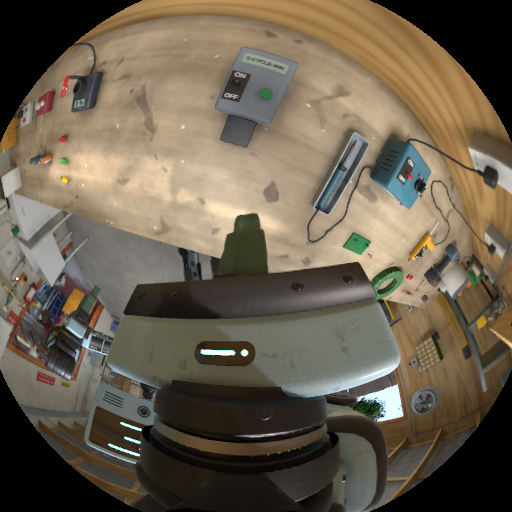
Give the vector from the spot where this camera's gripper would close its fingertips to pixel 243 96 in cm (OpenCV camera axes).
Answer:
(-1.5, -24.6, 4.8)

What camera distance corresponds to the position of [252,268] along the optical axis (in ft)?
0.292

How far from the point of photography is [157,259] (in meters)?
1.695

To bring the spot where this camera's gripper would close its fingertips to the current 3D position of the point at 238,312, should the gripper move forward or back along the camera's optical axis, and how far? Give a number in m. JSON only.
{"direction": "back", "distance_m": 0.094}

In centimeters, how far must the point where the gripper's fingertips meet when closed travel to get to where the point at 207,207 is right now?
28.7

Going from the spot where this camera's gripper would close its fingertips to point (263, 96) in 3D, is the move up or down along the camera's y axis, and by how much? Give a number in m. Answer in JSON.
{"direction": "up", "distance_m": 0.236}

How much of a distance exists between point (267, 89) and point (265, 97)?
0.017 m

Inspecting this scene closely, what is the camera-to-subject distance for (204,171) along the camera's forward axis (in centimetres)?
33.6

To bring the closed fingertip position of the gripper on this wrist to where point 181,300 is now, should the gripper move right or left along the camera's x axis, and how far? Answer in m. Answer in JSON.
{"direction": "left", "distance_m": 0.024}

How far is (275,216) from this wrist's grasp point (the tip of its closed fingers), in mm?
279

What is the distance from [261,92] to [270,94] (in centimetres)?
1.5

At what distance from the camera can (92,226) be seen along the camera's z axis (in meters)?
1.354

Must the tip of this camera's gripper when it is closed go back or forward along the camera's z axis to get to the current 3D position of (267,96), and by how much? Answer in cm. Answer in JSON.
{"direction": "forward", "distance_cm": 4.2}

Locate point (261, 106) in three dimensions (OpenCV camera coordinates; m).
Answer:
(0.010, -0.259, 0.212)

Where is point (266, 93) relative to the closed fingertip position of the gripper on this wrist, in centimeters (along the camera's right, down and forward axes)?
(2.4, -24.1, 3.8)

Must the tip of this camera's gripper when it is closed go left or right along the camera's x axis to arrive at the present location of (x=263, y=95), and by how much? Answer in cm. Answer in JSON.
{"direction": "right", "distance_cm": 1.9}

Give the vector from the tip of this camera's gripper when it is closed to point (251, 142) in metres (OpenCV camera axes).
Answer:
(-0.003, -0.207, 0.147)

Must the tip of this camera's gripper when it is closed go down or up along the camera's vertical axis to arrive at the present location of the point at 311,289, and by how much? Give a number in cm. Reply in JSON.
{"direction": "down", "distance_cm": 4.1}

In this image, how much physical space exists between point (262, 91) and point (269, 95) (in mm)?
14

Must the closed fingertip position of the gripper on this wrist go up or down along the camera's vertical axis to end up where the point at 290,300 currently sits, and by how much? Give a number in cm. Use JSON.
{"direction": "down", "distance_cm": 4.5}
